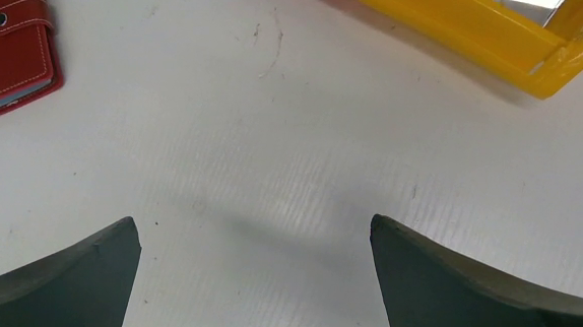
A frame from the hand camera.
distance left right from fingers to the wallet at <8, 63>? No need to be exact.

Left 17 cm

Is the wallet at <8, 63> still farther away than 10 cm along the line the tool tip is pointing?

Yep

